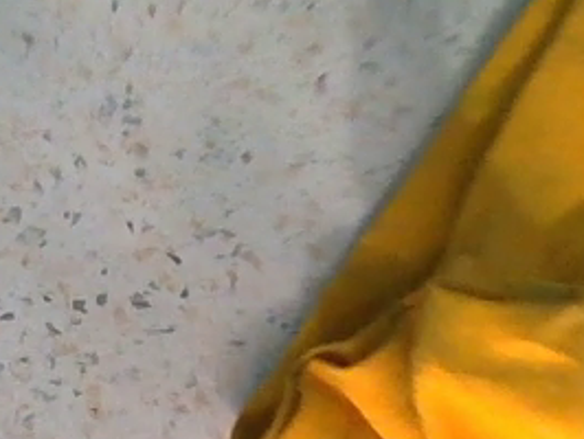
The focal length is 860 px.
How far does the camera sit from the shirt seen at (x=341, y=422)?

167 mm

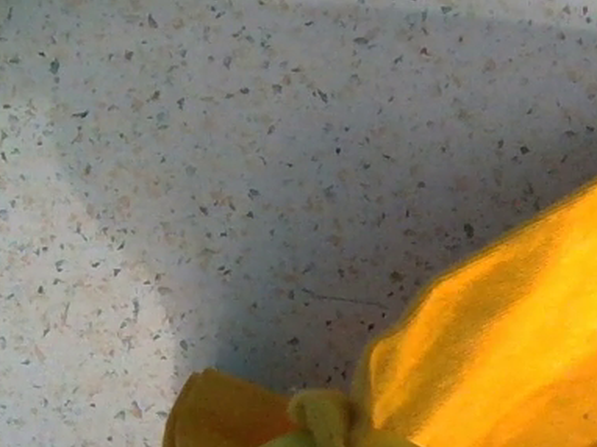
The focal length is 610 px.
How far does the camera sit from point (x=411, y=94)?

184 mm

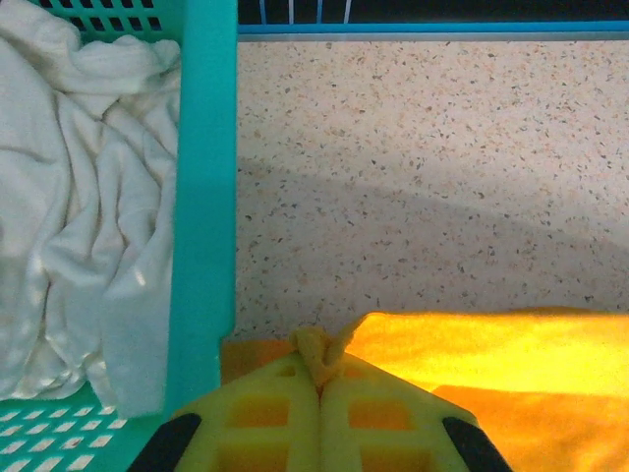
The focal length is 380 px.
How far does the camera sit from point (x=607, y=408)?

193 mm

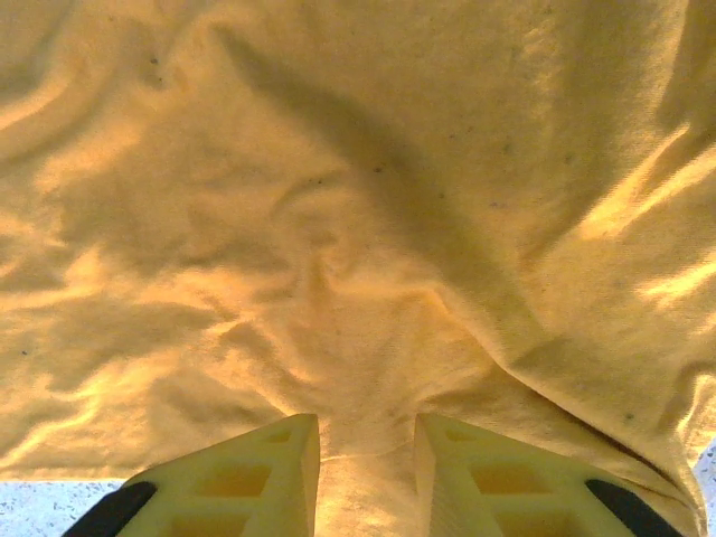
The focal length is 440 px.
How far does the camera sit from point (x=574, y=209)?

146 mm

